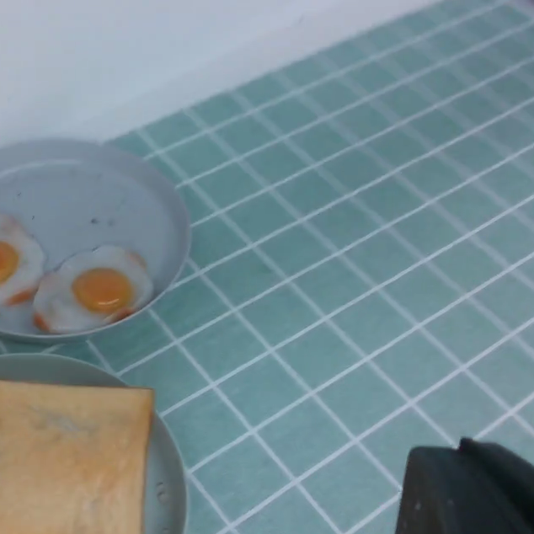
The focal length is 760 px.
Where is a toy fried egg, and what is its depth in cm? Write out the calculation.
Position in the image: (93, 291)
Endpoints: (33, 307), (147, 271)
Size in the image = sqrt((147 - 33)**2 + (307 - 271)**2) = 120 px
True size ~ 8.2 cm
Depth = focal length * true size / size in the image = 760 * 8.2 / 120 = 51.9 cm
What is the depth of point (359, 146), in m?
0.650
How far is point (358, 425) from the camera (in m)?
0.466
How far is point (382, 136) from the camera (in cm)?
66.1
